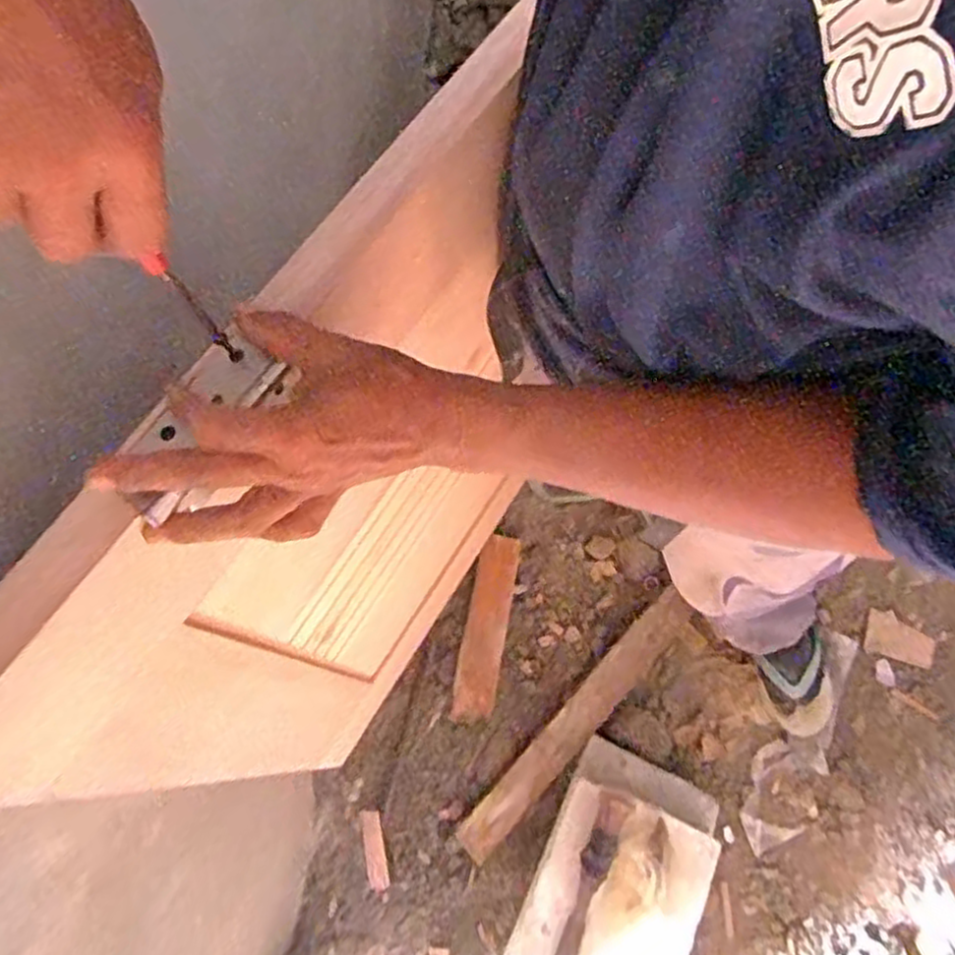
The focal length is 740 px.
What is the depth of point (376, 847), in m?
1.05
